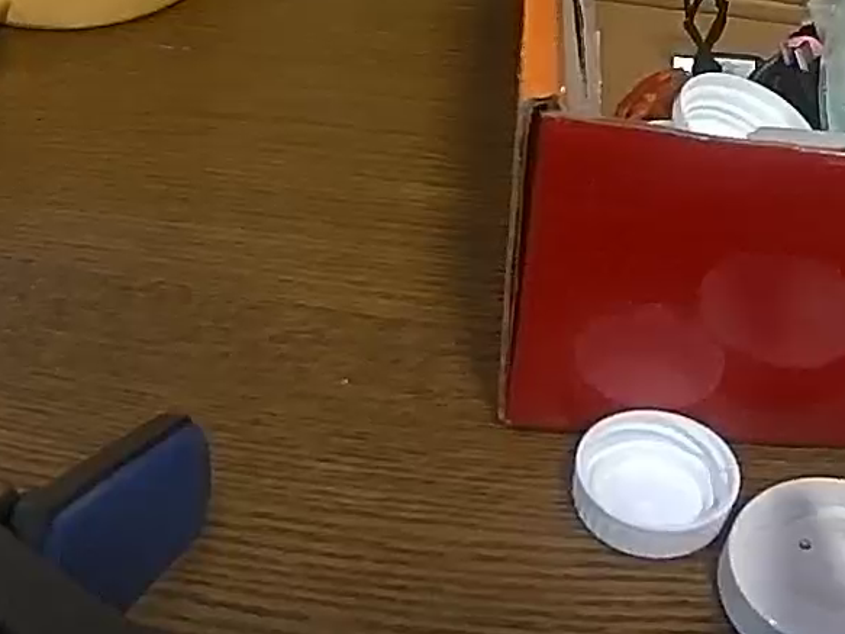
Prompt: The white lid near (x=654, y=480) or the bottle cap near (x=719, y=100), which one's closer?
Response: the white lid

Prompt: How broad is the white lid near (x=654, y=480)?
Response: 3.0 cm

